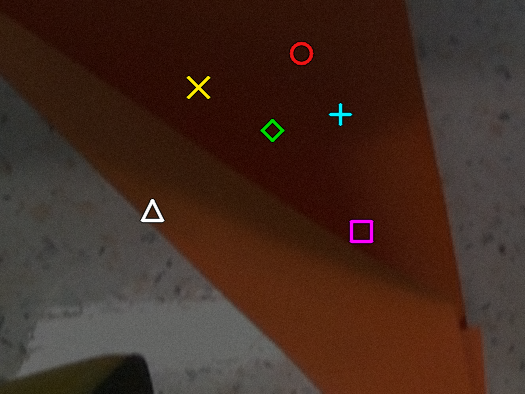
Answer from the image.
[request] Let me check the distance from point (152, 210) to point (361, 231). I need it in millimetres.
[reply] 47mm.
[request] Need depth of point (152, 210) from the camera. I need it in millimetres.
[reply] 134mm.
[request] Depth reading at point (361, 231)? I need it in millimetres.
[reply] 143mm.
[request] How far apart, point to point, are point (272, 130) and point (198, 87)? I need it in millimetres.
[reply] 18mm.
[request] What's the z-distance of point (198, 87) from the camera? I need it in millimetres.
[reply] 125mm.
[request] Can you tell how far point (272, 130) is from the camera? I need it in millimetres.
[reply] 131mm.
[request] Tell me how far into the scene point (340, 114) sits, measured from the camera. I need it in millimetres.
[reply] 132mm.
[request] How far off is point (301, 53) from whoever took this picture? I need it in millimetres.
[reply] 126mm.
